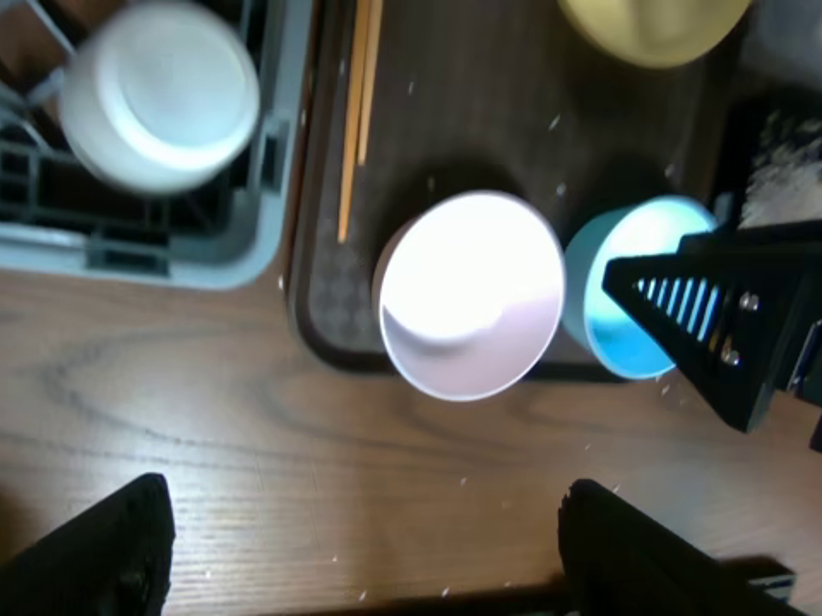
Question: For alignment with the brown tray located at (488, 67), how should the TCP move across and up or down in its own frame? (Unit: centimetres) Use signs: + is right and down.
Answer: +7.3, -5.6

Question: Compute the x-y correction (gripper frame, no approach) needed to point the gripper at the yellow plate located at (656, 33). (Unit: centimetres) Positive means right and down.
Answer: +19.5, -7.6

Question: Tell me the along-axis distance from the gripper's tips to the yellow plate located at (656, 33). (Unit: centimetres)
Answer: 34.9

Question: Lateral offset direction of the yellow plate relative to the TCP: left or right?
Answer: right

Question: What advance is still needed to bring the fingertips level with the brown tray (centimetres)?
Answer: 30.1

